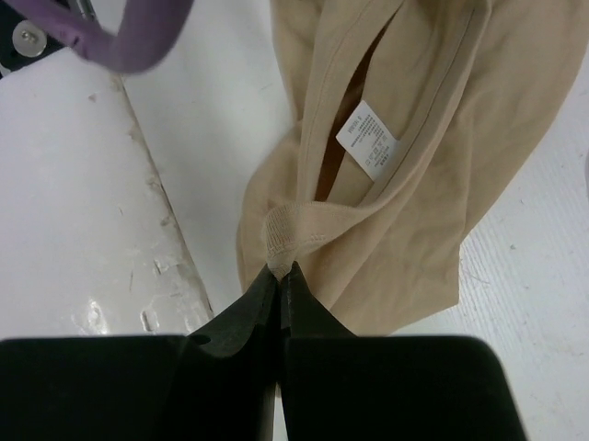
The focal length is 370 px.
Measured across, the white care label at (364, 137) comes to 3.2 cm.
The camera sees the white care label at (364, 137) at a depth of 19.7 cm.
